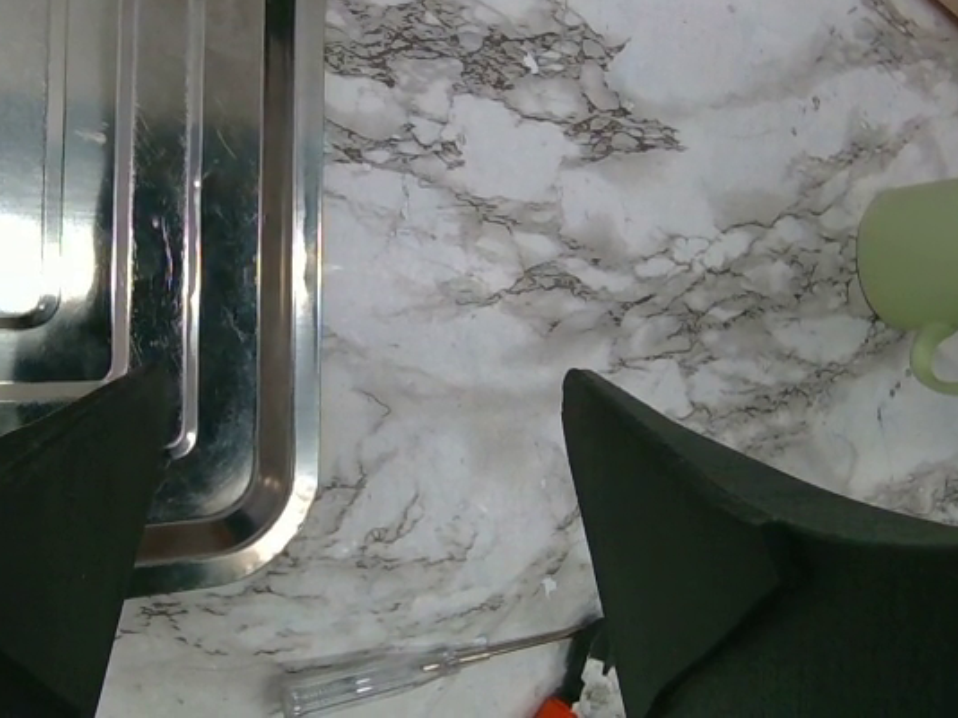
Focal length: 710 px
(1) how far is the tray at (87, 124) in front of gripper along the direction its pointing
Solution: 0.109 metres
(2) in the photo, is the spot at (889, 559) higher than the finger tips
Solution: no
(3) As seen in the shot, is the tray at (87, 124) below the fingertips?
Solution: no
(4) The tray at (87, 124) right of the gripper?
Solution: no
